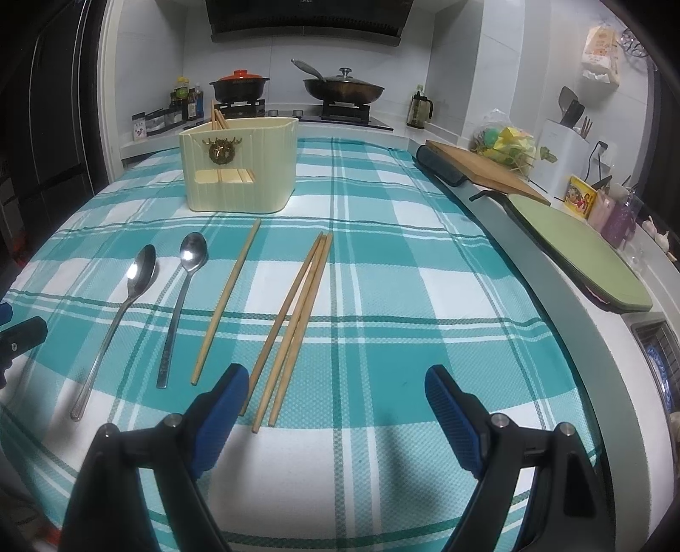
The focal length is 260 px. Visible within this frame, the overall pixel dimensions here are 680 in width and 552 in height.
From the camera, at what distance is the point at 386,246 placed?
0.313m

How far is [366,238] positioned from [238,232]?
0.162 meters

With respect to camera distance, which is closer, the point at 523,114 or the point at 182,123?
the point at 523,114

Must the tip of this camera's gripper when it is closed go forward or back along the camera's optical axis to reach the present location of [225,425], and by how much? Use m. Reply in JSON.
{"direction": "back", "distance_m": 0.044}

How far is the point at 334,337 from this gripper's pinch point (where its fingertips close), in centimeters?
8.1

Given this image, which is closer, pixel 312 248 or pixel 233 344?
pixel 233 344

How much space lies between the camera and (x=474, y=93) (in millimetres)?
619

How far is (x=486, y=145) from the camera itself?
65.6 centimetres

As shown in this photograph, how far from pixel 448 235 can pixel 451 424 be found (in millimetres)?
327

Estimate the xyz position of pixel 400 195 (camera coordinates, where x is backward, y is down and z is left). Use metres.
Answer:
(-0.441, -0.179, -0.118)

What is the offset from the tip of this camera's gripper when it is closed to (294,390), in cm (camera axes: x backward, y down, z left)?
(-4.4, 3.1, 3.0)

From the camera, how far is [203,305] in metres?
0.219

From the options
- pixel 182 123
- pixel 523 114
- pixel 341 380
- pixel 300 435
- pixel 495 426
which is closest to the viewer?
pixel 495 426

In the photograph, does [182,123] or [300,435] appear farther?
[182,123]

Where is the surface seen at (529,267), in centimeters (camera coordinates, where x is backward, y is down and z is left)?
(-26.9, -3.4, -25.1)

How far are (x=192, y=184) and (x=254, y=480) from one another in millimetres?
368

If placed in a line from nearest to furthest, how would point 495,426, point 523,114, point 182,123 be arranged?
point 495,426 < point 523,114 < point 182,123

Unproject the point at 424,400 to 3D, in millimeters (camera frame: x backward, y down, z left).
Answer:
(-173, 79, -65)

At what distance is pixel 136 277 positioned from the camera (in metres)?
0.212

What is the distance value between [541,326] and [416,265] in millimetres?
174

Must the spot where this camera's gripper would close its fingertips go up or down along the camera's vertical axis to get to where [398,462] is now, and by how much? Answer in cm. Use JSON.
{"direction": "down", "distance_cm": 7.1}

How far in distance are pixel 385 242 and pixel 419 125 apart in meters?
1.068

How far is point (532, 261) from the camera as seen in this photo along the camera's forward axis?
262mm

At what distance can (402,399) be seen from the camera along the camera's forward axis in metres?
0.173

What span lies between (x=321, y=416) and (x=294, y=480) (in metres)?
0.048

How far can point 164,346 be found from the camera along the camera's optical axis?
7.12 inches

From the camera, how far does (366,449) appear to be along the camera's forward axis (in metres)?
0.145
